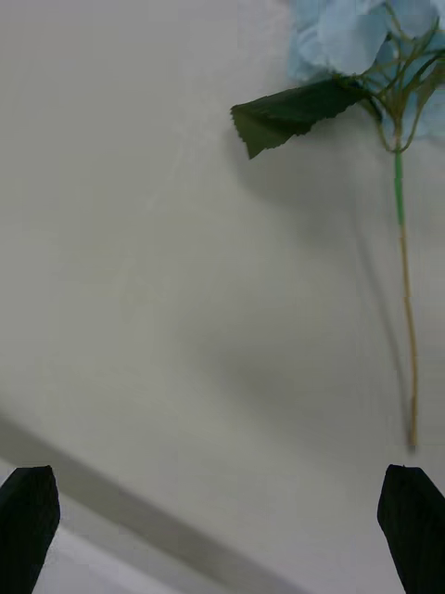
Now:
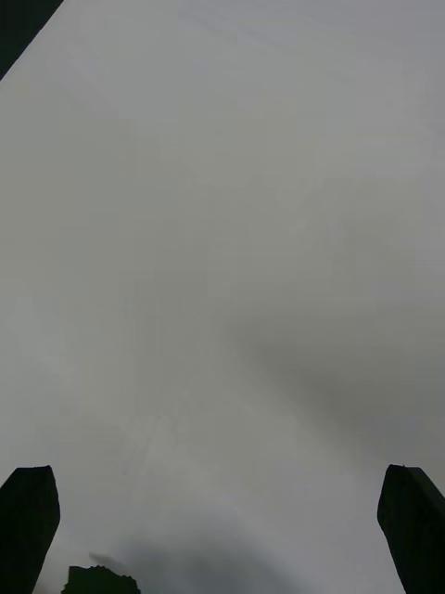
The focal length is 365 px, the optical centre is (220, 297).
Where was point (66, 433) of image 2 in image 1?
[14, 250]
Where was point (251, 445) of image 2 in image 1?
[227, 259]
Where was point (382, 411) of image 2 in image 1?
[361, 225]
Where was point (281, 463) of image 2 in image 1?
[258, 277]
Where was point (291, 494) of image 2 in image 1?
[268, 307]
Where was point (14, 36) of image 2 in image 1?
out of view
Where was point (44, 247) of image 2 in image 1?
out of view
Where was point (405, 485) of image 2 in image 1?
on the gripper
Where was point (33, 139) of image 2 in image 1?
out of view
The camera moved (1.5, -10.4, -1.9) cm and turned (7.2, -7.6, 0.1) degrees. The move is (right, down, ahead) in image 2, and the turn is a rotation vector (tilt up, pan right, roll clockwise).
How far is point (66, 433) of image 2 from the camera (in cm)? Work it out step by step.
Same point in image 1: (14, 250)
Lens distortion: small
With the camera's turn undone = (14, 250) rotated by (-7.2, 7.6, -0.1) degrees = (75, 298)
Parallax in y = 298 - 433 = -135 px
Pixels from centre = 298 - 297 = 1 px
Depth = (focal length * move down - pixels from centre * move ahead) / parallax = (365 * (-10.4) - 1 * (-1.9)) / (-135) = (-3796 - (-1.9)) / (-135) = -3794.1 / (-135) = 28.1 cm
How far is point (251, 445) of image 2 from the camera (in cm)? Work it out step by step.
Same point in image 1: (227, 259)
Lens distortion: small
With the camera's turn undone = (227, 259) rotated by (-7.2, 7.6, -0.1) degrees = (276, 305)
Parallax in y = 305 - 445 = -140 px
Pixels from centre = 305 - 297 = 8 px
Depth = (focal length * move down - pixels from centre * move ahead) / parallax = (365 * (-10.4) - 8 * (-1.9)) / (-140) = (-3796 - (-15.2)) / (-140) = -3780.8 / (-140) = 27.0 cm
